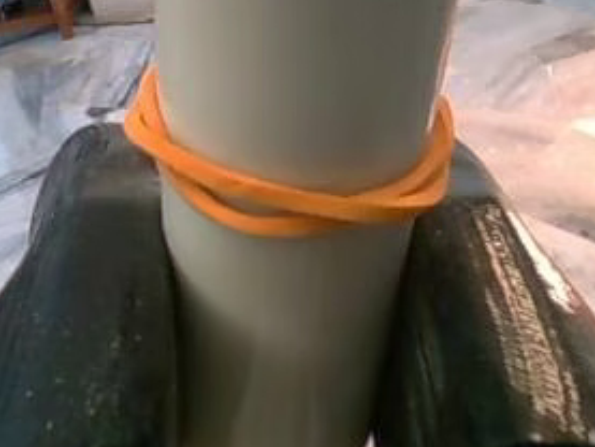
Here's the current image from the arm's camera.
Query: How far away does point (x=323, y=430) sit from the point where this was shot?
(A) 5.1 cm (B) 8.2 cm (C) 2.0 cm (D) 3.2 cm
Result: (B)
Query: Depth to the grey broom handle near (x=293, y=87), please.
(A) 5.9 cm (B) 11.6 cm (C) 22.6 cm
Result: (A)
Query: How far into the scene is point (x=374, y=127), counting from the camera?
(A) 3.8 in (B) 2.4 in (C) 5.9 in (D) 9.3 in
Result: (B)
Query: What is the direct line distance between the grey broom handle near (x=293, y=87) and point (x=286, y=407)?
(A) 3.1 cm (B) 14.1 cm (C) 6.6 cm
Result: (A)
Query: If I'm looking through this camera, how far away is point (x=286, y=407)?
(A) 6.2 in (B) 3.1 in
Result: (B)
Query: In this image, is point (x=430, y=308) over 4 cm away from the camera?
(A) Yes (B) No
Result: (A)
